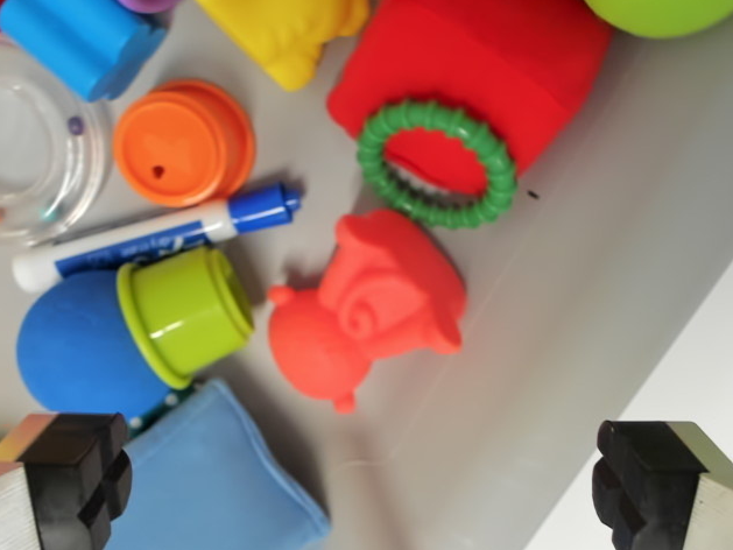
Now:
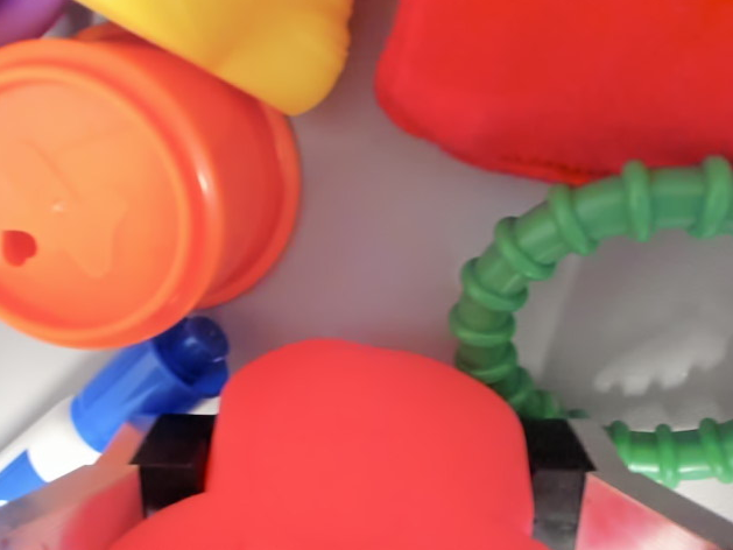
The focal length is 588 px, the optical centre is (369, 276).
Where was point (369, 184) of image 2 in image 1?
[419, 183]
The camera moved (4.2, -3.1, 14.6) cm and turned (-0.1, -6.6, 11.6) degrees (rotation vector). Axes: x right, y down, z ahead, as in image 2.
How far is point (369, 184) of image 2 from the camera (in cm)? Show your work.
Match in image 1: (419, 183)
Lens distortion: small
Without the rotation = (419, 183) rotated by (0.1, 6.6, -11.6) degrees = (467, 165)
Parallax in x = 467 - 369 = 98 px
Pixels from centre = 467 - 369 = 98 px
Depth = (focal length * move right - pixels from centre * move ahead) / parallax = (588 * 4.2 - 98 * 14.6) / 98 = (2469.6 - 1430.8) / 98 = 1038.8 / 98 = 10.6 cm
